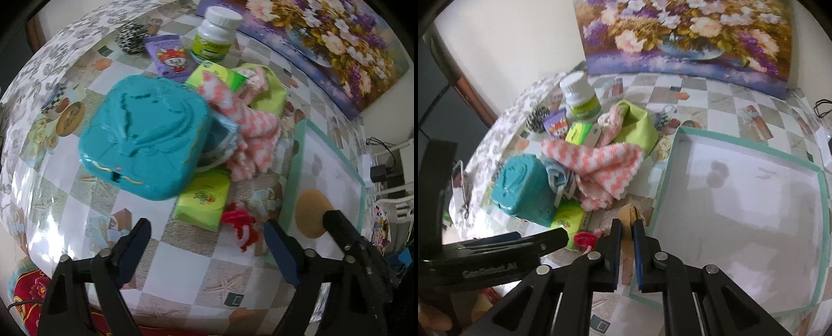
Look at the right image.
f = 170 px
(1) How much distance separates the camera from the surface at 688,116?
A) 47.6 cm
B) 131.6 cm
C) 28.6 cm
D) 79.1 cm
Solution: C)
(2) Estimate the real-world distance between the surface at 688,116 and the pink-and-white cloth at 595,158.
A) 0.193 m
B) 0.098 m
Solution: A)
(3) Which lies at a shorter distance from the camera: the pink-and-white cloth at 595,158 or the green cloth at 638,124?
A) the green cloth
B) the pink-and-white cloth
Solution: B)
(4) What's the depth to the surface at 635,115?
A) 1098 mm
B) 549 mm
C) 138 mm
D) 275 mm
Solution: D)
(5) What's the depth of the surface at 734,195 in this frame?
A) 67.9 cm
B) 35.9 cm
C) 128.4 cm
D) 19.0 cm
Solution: D)
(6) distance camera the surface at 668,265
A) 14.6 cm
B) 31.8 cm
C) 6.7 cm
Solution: C)
